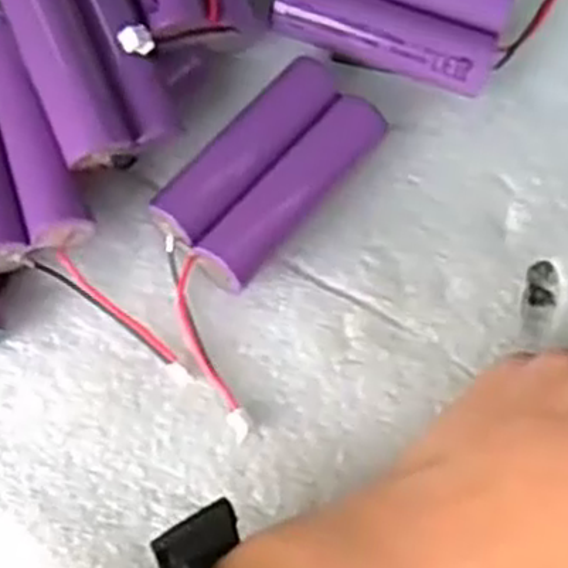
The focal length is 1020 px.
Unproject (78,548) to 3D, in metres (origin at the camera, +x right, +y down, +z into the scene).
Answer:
(-0.056, 0.072, 0.270)

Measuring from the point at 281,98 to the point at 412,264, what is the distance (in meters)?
0.061

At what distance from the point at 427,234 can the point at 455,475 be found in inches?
3.61

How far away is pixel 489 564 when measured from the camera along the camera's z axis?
0.220 meters

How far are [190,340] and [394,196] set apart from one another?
0.075m

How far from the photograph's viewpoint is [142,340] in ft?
0.937

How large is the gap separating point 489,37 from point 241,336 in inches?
4.48

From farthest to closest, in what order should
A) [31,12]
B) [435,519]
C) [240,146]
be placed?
[240,146], [31,12], [435,519]

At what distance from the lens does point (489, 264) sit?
12.00 inches

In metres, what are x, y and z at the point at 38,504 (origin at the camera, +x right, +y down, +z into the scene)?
(-0.067, 0.061, 0.273)

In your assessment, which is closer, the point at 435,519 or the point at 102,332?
the point at 435,519

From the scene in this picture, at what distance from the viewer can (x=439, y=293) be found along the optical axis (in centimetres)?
30.0

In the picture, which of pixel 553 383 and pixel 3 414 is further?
pixel 3 414

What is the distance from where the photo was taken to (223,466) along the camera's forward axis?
0.281m

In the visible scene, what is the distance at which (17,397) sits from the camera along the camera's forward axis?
0.282 meters

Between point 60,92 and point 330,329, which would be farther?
point 330,329

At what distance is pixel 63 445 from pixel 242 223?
79 mm

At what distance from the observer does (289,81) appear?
300mm

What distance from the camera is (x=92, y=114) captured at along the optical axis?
0.872 ft

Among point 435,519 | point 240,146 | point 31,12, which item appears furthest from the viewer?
point 240,146

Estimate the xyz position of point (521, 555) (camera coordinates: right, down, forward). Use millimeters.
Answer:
(51, 58, 219)

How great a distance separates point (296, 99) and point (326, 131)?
0.49 inches

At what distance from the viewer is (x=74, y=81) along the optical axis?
0.265 meters
